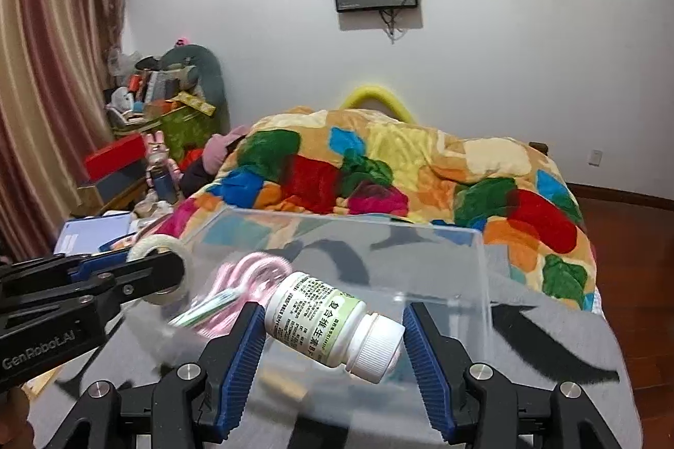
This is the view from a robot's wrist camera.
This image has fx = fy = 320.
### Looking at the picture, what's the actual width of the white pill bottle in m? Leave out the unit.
0.03

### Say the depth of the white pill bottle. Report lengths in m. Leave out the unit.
0.11

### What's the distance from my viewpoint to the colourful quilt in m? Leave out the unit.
0.74

